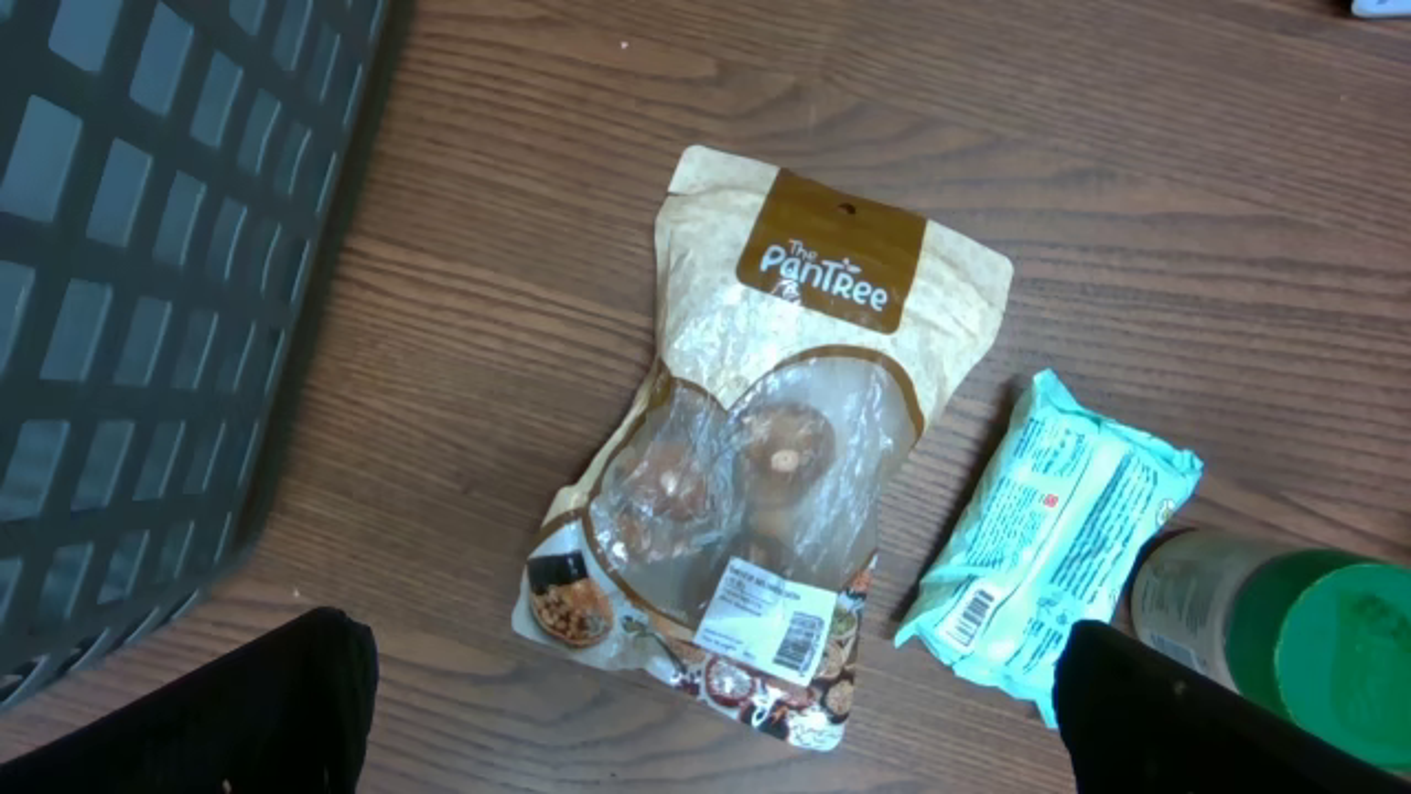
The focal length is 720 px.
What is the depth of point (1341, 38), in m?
0.322
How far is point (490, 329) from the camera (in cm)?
32.0
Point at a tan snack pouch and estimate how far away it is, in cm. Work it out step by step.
Position in the image: (830, 301)
Opposite edges: (670, 684), (856, 196)
Apparent span = sqrt((856 - 670)**2 + (684 - 196)**2) = 522 px
Physical span ~ 21.8 cm
Depth = focal length * physical span / apparent span = 720 * 21.8 / 522 = 30.1 cm
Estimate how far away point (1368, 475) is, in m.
0.311
